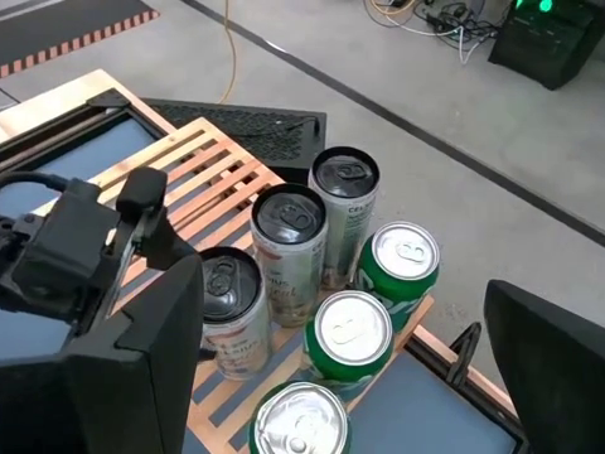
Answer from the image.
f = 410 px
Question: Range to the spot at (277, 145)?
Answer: 1171 mm

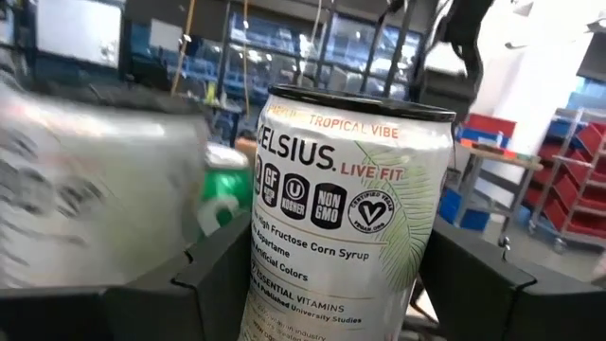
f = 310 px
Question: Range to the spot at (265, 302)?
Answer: 85 mm

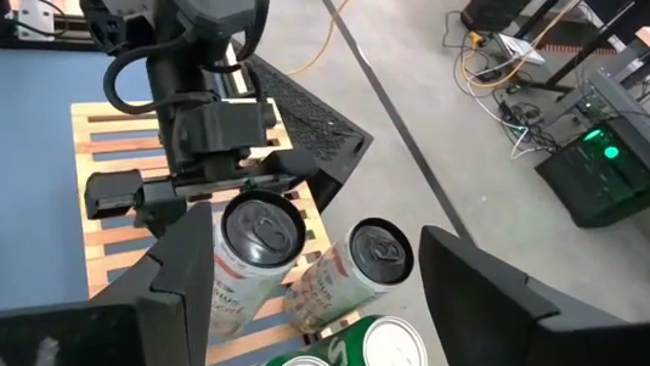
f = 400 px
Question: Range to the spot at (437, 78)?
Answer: 2661 mm

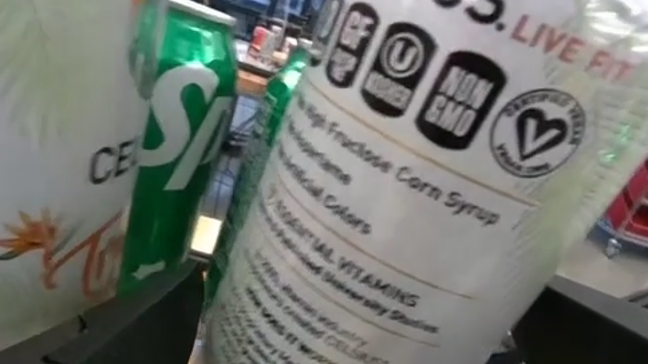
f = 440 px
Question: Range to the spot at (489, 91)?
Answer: 57 mm

